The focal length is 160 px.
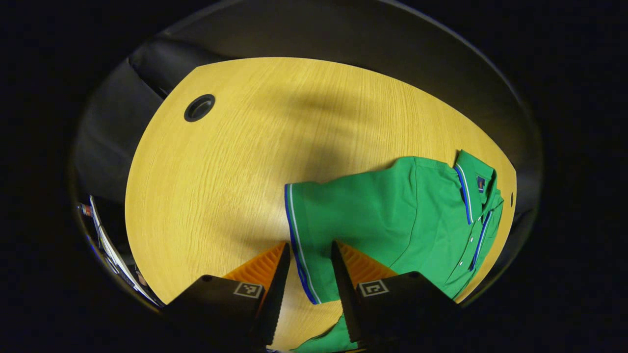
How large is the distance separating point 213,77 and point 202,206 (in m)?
0.248

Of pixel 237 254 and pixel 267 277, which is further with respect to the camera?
pixel 237 254

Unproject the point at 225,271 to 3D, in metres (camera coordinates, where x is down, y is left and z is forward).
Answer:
(0.119, 0.099, 0.129)

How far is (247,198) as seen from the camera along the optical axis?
0.145 meters

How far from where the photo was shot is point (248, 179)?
0.148m

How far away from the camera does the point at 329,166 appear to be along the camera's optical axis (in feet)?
0.497

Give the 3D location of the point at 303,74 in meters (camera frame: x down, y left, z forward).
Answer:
(-0.166, 0.012, 0.170)

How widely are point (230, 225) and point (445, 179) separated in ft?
0.848

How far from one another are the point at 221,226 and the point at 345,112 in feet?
0.647

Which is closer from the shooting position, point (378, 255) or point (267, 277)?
point (267, 277)

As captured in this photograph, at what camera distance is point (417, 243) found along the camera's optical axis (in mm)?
134

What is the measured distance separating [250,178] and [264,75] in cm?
17.0

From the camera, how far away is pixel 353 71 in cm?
17.3

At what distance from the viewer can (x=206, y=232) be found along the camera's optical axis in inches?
5.40

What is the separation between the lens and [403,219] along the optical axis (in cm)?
13.8

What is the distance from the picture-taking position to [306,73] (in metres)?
0.171
